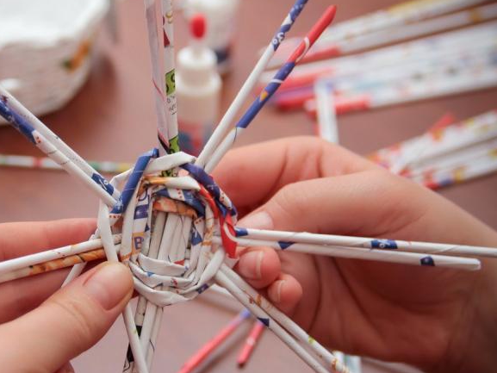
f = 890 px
Q1. What margin of depth does the glue bottle near x=196, y=90 have over the woven center knot near x=169, y=226?
[a] 9.3 centimetres
[b] 4.4 centimetres
[c] 19.7 centimetres
[d] 41.6 centimetres
A1. [c]

Q2. In terms of depth, which comes first from the camera: the point at x=197, y=350 or the point at x=315, y=75?
[a] the point at x=197, y=350
[b] the point at x=315, y=75
A2. [a]

Q3. Estimate how far from the lens the white glue bottle cap near x=196, y=56 is.
[a] 39.1 centimetres
[b] 17.3 centimetres
[c] 58.7 centimetres
[d] 26.0 centimetres
A3. [c]

